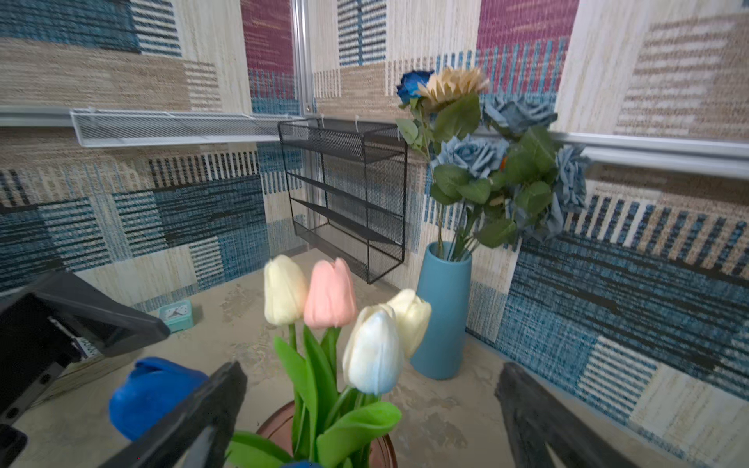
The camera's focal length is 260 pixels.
Q1. where is the vase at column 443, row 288 relative to the camera? answer as x, y, z in mm, using x right, y down, z forward.
A1. (111, 82, 400)

